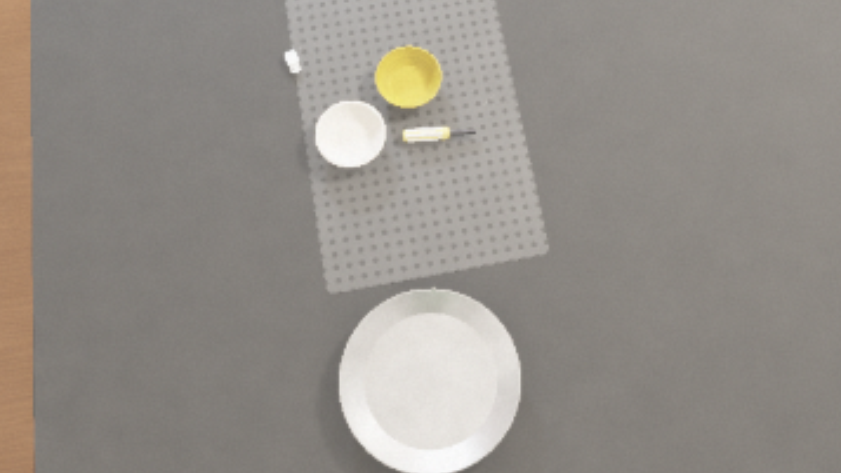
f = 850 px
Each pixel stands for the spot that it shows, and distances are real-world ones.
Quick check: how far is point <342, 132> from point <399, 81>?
100mm
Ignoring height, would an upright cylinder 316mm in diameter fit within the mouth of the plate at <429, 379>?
nope
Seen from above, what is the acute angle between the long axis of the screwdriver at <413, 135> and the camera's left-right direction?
3 degrees
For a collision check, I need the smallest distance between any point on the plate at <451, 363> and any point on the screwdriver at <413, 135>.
190mm
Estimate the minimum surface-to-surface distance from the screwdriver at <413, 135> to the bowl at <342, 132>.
23mm
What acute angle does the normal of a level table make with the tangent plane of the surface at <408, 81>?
89 degrees
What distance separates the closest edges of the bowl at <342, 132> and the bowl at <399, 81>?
18mm
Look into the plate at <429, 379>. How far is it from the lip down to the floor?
21mm
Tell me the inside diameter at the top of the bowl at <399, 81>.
80mm
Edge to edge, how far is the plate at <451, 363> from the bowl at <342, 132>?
167mm
